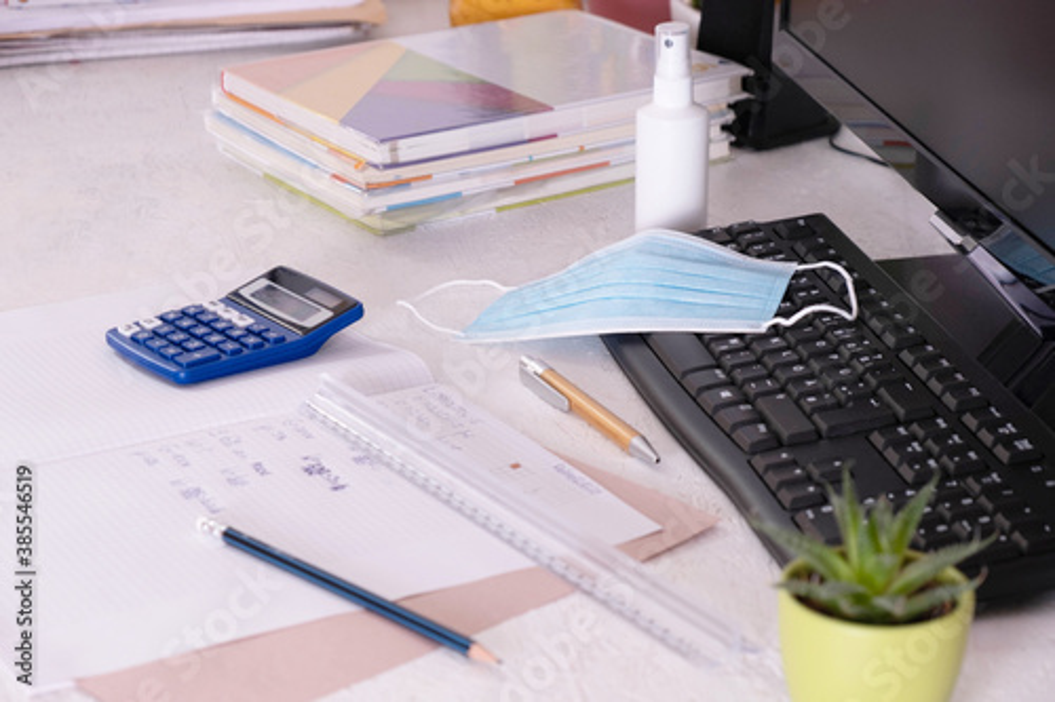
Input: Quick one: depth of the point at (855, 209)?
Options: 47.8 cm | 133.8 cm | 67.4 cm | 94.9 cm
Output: 133.8 cm
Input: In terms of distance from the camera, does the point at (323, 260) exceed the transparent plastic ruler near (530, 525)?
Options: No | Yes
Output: Yes
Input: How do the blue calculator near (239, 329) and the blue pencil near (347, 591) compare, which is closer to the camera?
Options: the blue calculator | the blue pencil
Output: the blue pencil
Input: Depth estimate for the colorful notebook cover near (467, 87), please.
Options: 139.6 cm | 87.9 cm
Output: 139.6 cm
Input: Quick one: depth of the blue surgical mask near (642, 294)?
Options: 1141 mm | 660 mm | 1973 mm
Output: 1141 mm
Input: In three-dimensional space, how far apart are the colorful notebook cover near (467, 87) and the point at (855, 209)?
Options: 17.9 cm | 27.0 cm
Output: 27.0 cm
